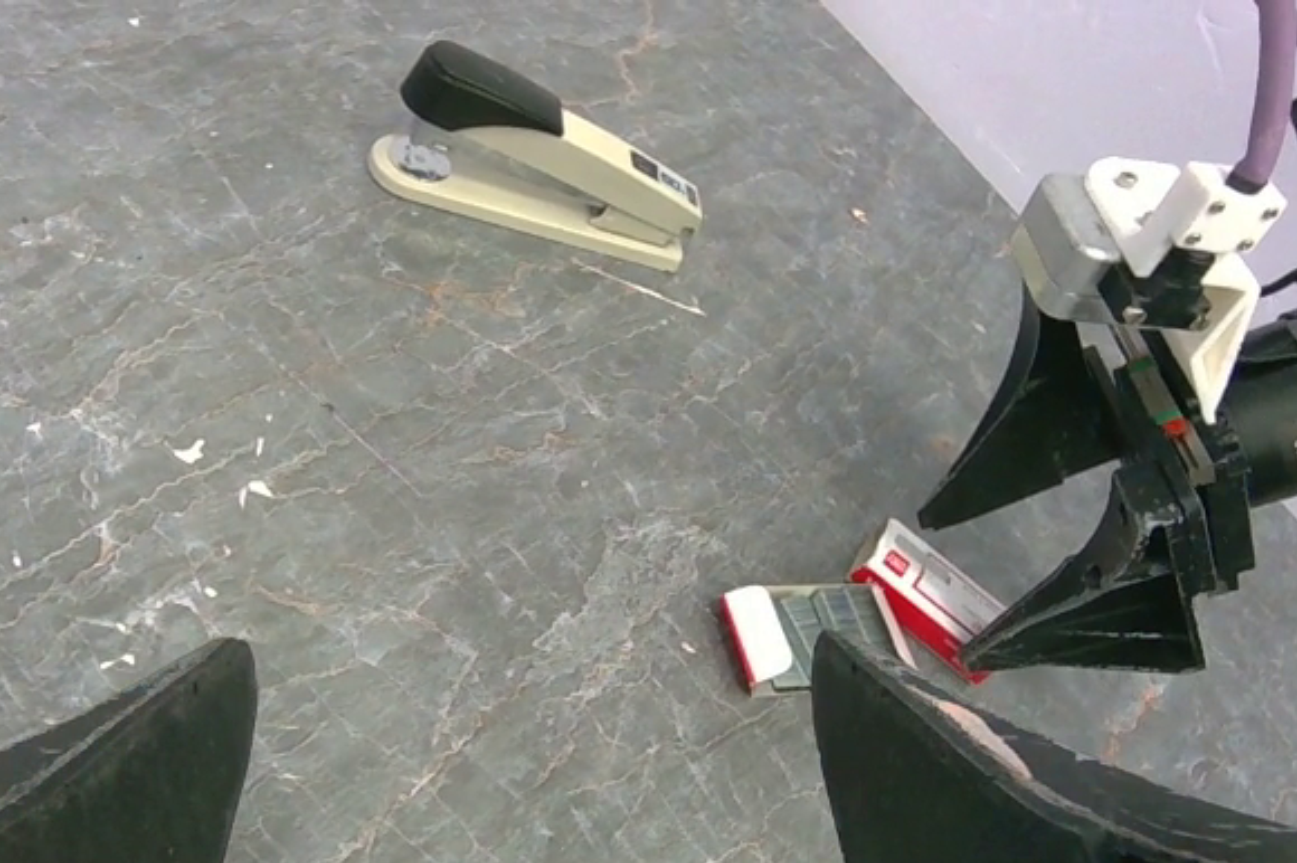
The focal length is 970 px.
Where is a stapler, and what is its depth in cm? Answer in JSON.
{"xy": [616, 206], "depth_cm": 43.9}
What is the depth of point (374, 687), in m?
0.29
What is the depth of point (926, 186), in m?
0.64
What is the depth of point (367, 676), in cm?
29.6
